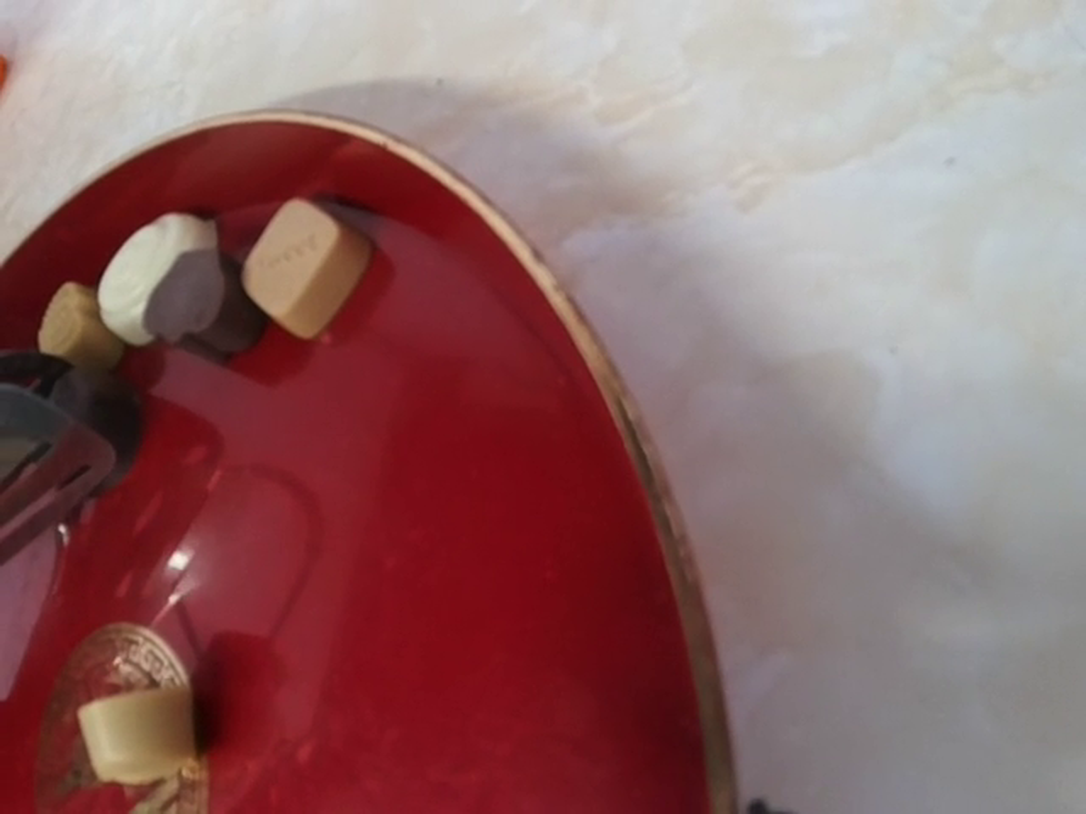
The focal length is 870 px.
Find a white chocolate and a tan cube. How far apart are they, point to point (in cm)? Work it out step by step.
White chocolate: pixel (148, 253), depth ≈ 20.5 cm
Tan cube: pixel (307, 262), depth ≈ 17.5 cm
Gap across the image ≈ 5.1 cm
Depth gap = 20.5 - 17.5 = 3.0 cm
Straight-line distance = √(gap across the image² + depth gap²) = √(5.1² + 3.0²) = 5.9 cm
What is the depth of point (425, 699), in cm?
14.1
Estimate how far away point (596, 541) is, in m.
0.132
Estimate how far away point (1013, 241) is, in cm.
11.7
